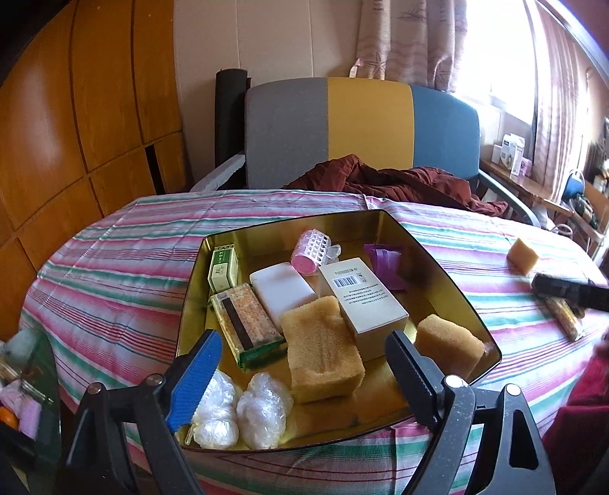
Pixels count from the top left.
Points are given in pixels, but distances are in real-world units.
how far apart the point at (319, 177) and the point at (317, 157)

39.9cm

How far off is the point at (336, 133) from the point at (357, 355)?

96.6cm

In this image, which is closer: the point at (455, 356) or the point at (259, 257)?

the point at (455, 356)

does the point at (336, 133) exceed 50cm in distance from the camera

yes

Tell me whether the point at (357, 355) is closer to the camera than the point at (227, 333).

yes

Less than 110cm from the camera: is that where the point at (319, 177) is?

yes

